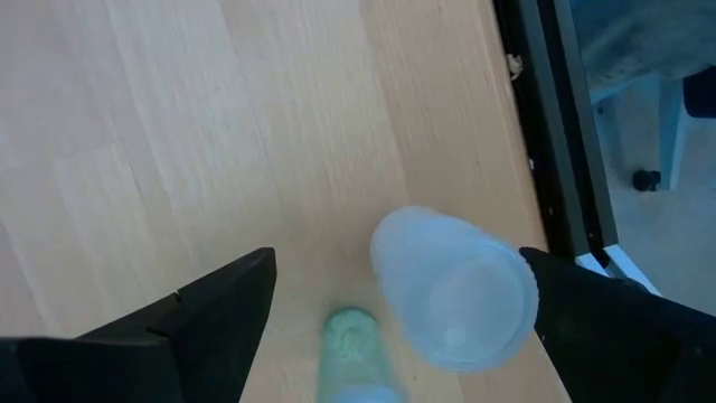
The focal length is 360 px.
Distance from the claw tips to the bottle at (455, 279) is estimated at 1.3 in.
